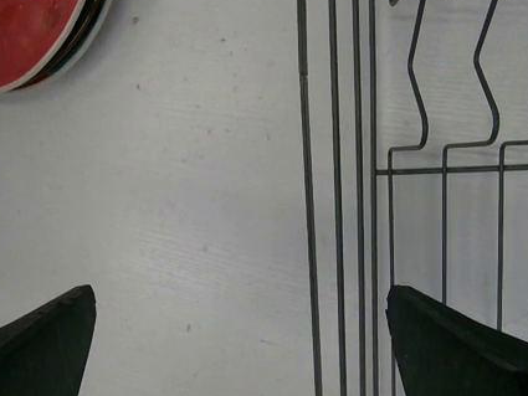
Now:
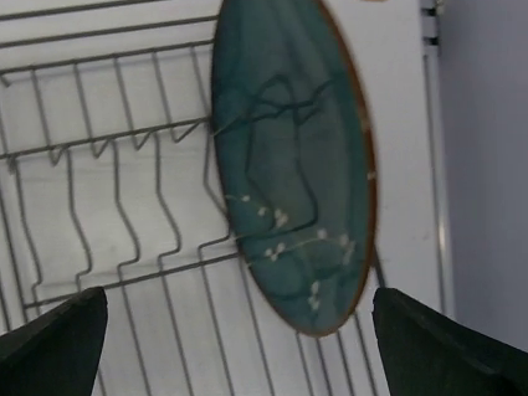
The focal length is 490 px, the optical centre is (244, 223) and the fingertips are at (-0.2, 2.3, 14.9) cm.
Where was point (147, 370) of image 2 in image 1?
[502, 280]
